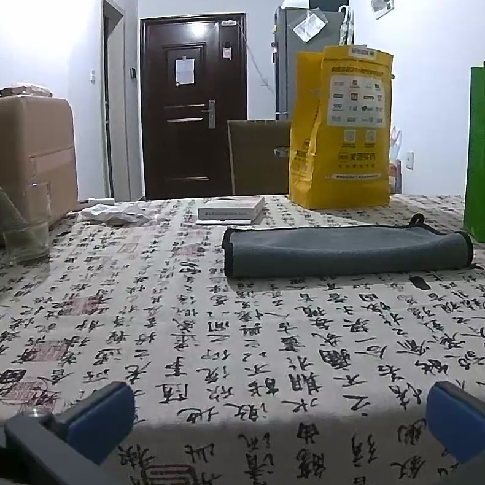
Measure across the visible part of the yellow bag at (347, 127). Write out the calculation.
Real size ~ 19.4 cm
Opposite edges: (291, 126), (389, 129)
Apparent size = sqrt((389 - 291)**2 + (129 - 126)**2) = 98 px
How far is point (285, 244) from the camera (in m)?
0.57
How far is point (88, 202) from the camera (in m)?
0.92
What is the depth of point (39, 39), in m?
2.49
